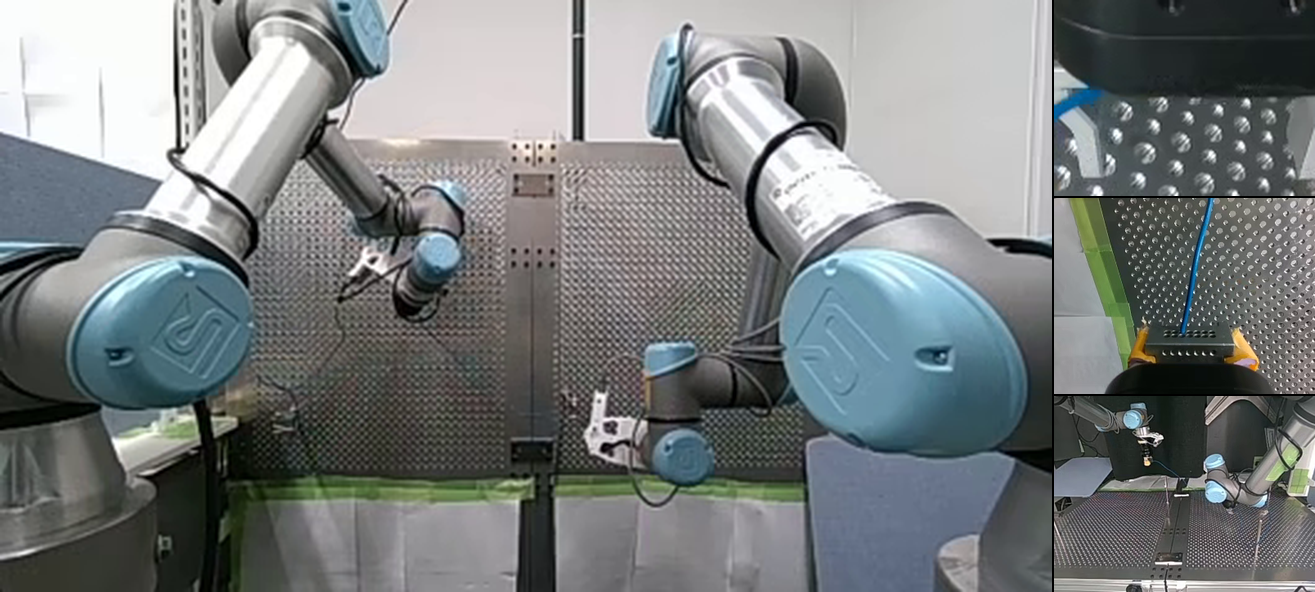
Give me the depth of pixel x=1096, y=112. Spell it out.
Two hundred fourteen millimetres

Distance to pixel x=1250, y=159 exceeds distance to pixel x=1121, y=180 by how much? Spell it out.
Forty-four millimetres

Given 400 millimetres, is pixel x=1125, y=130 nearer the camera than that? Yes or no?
Yes

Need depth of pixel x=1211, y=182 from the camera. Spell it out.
Two hundred twenty-five millimetres

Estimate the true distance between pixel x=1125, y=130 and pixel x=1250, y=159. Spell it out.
Sixty-three millimetres

